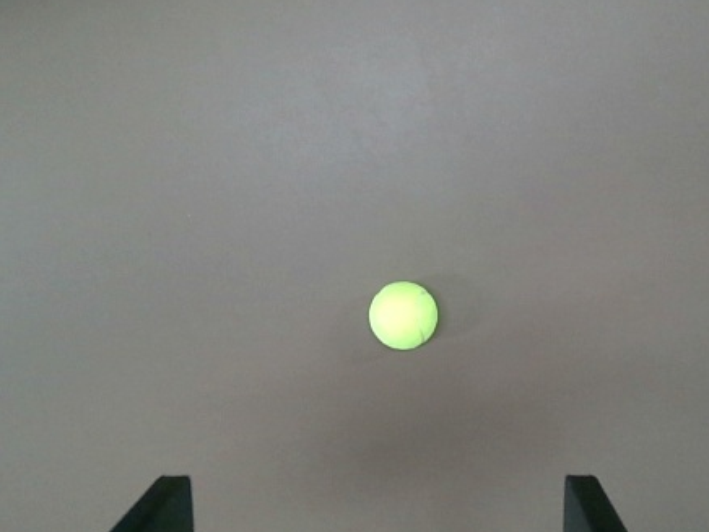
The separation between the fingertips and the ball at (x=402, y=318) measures 431 mm.
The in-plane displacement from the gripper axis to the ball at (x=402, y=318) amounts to 7 mm left and 42 mm down.
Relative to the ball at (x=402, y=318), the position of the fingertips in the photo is lower.
